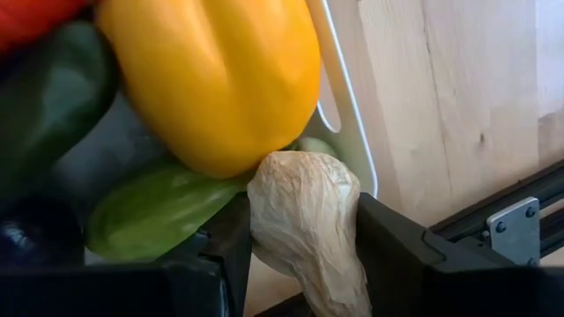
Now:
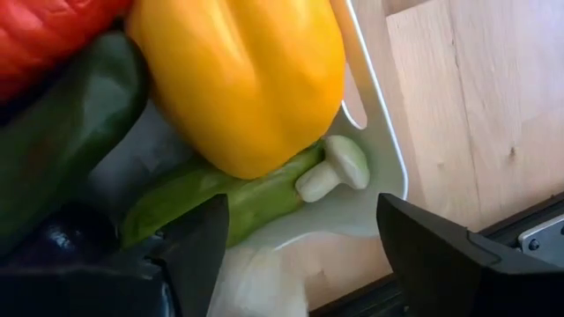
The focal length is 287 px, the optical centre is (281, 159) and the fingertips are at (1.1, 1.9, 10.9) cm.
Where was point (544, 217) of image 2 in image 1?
[511, 200]
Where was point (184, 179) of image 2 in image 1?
[155, 176]
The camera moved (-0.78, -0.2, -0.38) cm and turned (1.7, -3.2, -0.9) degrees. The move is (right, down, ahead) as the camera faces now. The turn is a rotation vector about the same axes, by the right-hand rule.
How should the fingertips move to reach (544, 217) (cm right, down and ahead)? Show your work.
In image 1: (511, 200)
Lens distortion: small
With the camera's turn undone = (511, 200) rotated by (-1.7, 3.2, 0.9) degrees = (539, 215)
Parallax in x = 539 − 544 = -5 px, too small to triangulate
Depth by eye ≈ 23.1 cm
Right of the camera ≈ 21.5 cm
Down from the camera ≈ 4.8 cm
From the fingertips = (right, down, depth) − fingertips = (21.5, 4.8, 23.1) − (1.1, 1.9, 10.9) = (20.4, 2.9, 12.2) cm
Would closing now pinch that exact spot? no
